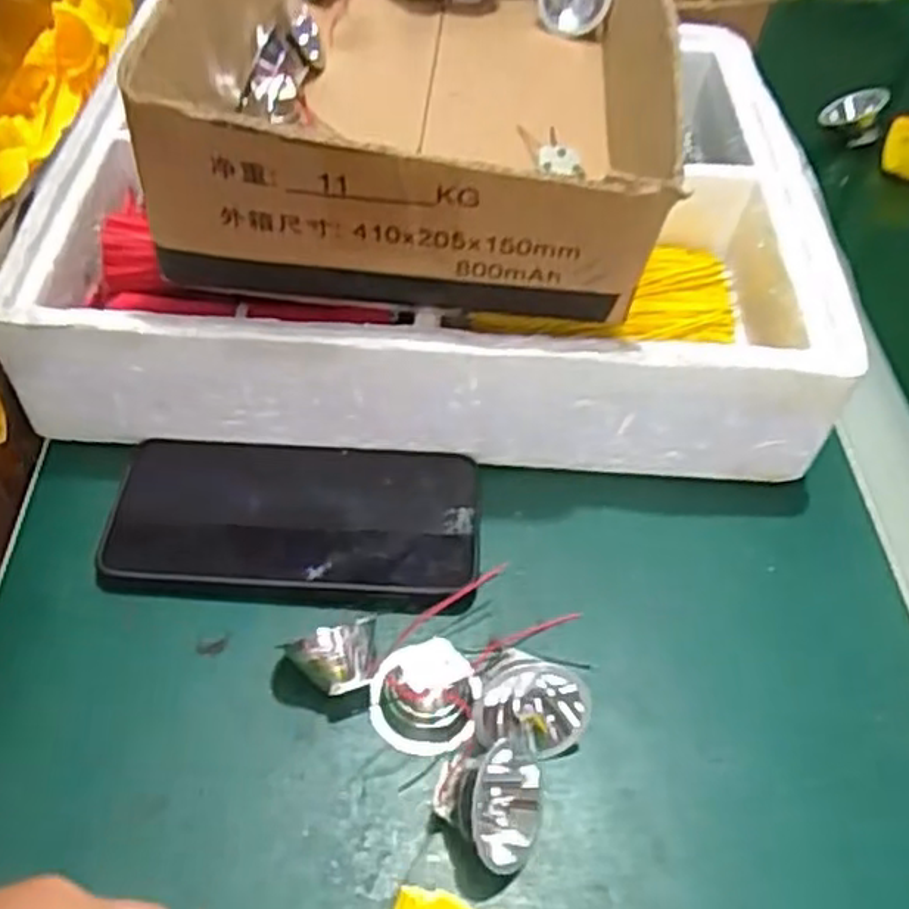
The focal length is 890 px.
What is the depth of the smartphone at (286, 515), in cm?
41.0
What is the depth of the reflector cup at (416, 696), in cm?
34.9
